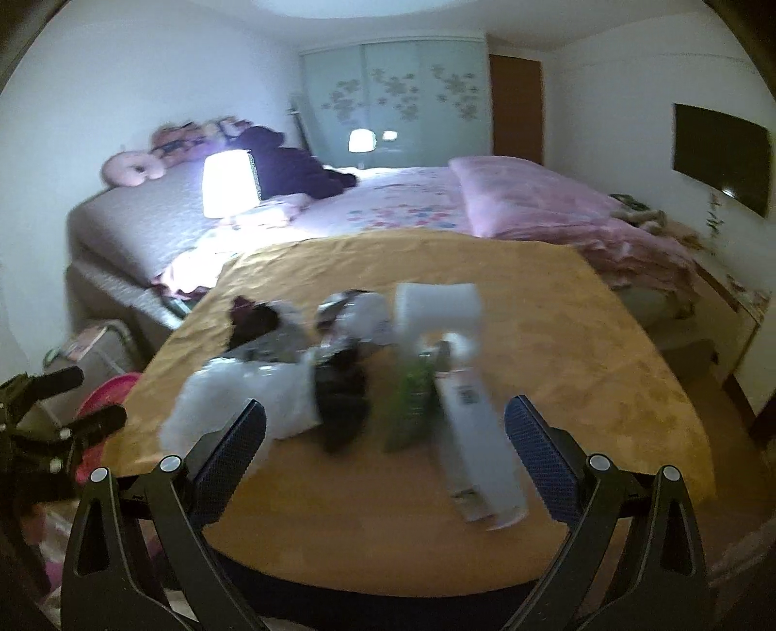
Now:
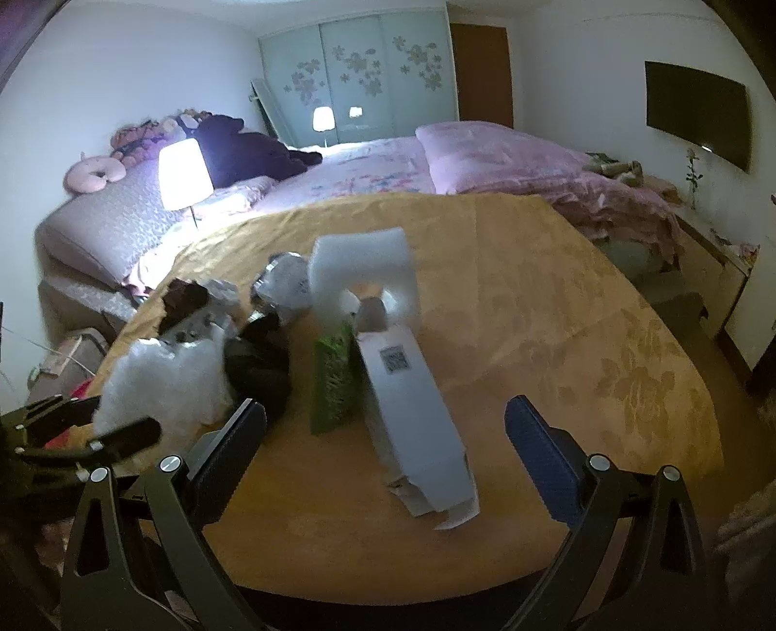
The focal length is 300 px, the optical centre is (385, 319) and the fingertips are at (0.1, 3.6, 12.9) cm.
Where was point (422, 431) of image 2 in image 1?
[490, 451]
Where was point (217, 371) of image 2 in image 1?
[301, 393]
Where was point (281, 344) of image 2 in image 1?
[363, 373]
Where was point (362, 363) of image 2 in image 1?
[439, 396]
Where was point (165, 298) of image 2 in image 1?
[232, 315]
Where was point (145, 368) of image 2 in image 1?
[227, 387]
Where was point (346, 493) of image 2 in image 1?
[413, 502]
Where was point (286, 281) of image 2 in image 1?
[369, 319]
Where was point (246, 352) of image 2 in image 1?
[333, 379]
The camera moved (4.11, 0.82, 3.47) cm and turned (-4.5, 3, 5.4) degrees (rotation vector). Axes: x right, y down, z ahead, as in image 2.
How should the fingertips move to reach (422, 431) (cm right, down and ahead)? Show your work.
Same point in image 1: (490, 451)
Lens distortion: too large to triangulate
Depth by eye ≈ 12.7 cm
Right of the camera ≈ 1.7 cm
Down from the camera ≈ 5.0 cm
Offset = (right, down, depth) - fingertips = (1.7, 5.0, 12.7) - (0.1, 3.6, 12.9) = (1.6, 1.4, -0.2) cm
Between the fingers? maybe
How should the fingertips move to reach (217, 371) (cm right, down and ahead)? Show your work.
Same point in image 1: (301, 393)
Lens distortion: too large to triangulate
Depth by eye ≈ 15.5 cm
Right of the camera ≈ -9.9 cm
Down from the camera ≈ 3.0 cm
Offset = (right, down, depth) - fingertips = (-9.9, 3.0, 15.5) - (0.1, 3.6, 12.9) = (-10.0, -0.6, 2.6) cm
Between the fingers? no
